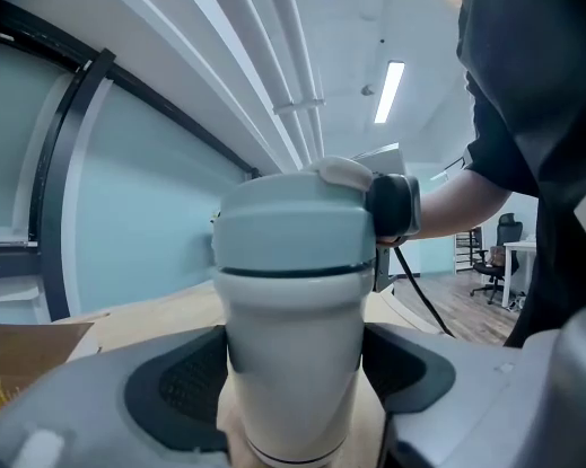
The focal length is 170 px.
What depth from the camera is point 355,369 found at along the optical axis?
6.8 centimetres

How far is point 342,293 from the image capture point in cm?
5.7

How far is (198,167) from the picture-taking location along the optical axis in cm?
117.1

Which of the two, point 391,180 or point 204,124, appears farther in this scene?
point 204,124

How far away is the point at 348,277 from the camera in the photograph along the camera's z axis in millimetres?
58

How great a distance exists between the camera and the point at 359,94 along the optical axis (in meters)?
2.236

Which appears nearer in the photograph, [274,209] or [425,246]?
[274,209]

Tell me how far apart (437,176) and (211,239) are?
4433 millimetres

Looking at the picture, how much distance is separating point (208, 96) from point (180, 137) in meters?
0.348

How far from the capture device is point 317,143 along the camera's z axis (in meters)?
1.870

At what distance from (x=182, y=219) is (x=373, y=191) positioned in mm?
1216

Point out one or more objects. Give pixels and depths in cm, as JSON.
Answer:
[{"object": "cup", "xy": [296, 333], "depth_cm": 5.5}, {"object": "lid", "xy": [293, 236], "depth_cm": 5.4}]

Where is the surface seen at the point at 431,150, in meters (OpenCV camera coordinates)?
(3.175, -1.982, 3.108)

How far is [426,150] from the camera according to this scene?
3.142 meters

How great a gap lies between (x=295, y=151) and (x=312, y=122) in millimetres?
641

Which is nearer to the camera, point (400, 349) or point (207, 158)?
point (400, 349)

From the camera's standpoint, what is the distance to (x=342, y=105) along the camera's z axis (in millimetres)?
2531

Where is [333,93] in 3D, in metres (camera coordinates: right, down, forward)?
(0.637, -2.255, 2.274)
